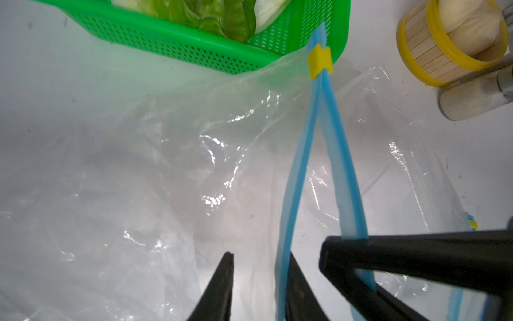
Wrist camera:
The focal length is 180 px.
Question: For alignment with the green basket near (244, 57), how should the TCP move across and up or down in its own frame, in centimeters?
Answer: Left: 1.1 cm; up: 9.0 cm

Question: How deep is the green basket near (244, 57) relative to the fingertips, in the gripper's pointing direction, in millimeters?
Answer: 150 mm

